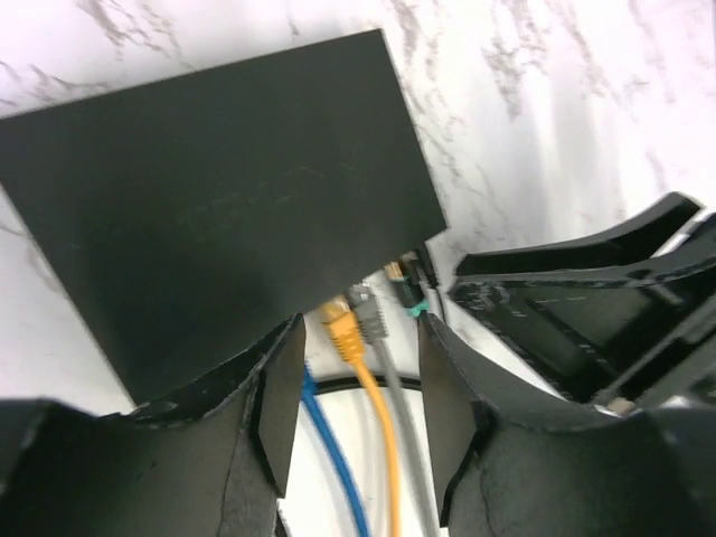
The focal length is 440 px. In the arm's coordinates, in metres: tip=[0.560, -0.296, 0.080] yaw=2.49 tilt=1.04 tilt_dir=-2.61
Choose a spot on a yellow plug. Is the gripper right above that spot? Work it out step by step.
Yellow plug: pixel (339, 319)
Going straight down, the gripper lands at: (287, 316)
Offset right in the image ≈ 0.018 m
Offset up in the image ≈ -0.001 m
Image right, in the arm's axes = (cos(yaw), sin(yaw)) = (cos(2.49), sin(2.49)) = (-0.795, 0.606)
Image up, in the arm's axes = (-sin(yaw), cos(yaw)) = (-0.606, -0.795)
Move = offset right × image right + offset up × image up = 0.018 × (-0.795, 0.606) + (-0.001) × (-0.606, -0.795) = (-0.014, 0.012) m
Goal = tip + move = (0.560, -0.296) + (-0.014, 0.012) = (0.546, -0.284) m
Length of the move = √((-0.014)² + 0.012²) = 0.018 m
Lined up (within 0.02 m)? 0.018 < 0.02, so yes
